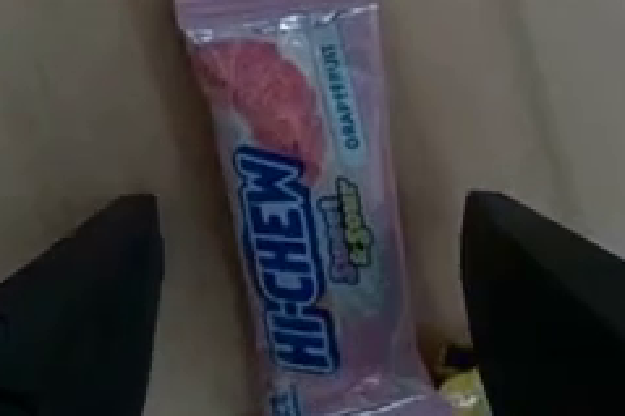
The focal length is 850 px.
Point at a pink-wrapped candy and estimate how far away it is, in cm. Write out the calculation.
Position in the image: (281, 30)
Edges: (238, 227), (392, 196)
Size in pixels = sqrt((392 - 238)^2 + (227 - 196)^2) = 157 px
True size: about 2.0 cm
Distance from the camera = focal length * true size / size in pixels = 850 * 2.0 / 157 = 10.8 cm
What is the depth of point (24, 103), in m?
0.105
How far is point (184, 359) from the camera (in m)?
0.111
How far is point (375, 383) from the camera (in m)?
0.107
